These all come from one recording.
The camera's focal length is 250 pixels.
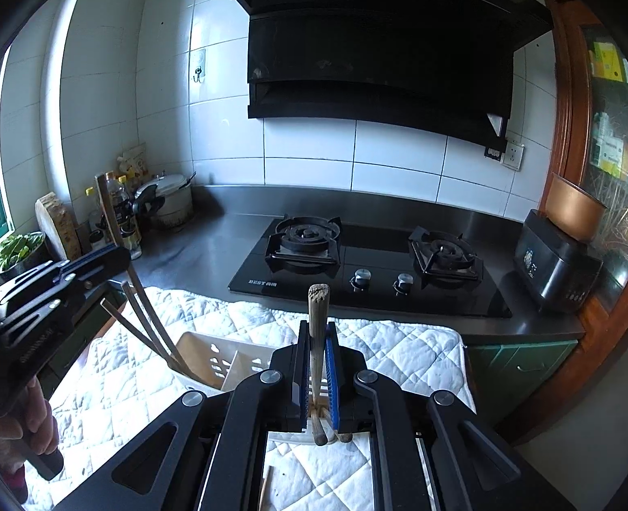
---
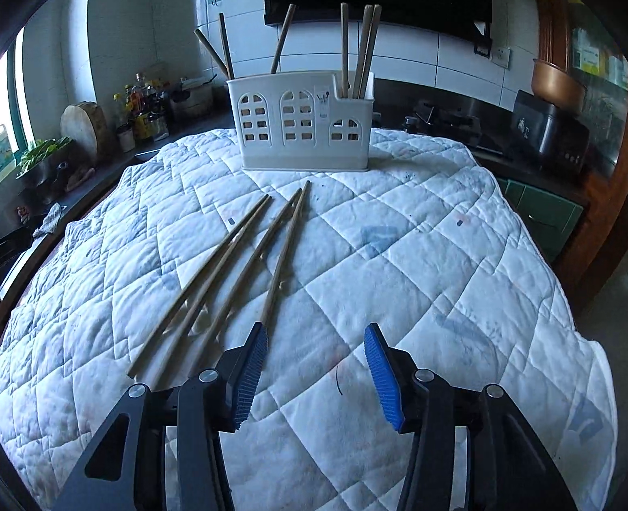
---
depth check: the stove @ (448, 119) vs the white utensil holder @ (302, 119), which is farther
stove
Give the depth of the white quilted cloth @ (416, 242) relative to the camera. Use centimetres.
22.9
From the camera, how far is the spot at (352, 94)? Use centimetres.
26.2
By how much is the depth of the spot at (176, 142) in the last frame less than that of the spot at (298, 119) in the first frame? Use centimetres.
24.0
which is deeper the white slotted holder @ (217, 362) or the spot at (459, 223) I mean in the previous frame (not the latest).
spot at (459, 223)
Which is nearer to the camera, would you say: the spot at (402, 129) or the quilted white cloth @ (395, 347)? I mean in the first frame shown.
quilted white cloth @ (395, 347)
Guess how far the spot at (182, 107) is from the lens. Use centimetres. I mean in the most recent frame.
79.0
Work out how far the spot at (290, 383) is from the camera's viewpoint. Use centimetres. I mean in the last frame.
13.9
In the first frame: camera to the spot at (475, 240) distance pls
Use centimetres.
85.8
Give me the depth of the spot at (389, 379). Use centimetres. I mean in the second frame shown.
7.5
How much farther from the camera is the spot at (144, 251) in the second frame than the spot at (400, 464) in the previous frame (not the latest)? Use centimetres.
19.2
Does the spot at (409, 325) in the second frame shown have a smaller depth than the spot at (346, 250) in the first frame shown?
yes
